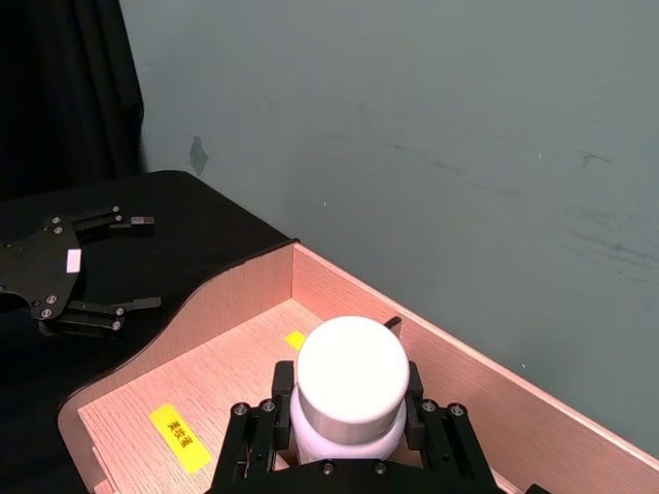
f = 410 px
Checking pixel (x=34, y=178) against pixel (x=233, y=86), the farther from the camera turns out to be pixel (x=34, y=178).
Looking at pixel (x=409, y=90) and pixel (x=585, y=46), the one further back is pixel (x=409, y=90).
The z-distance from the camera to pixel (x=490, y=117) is 340 millimeters.
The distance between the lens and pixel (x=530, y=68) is 306 millimeters.
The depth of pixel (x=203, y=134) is 707 millimeters.
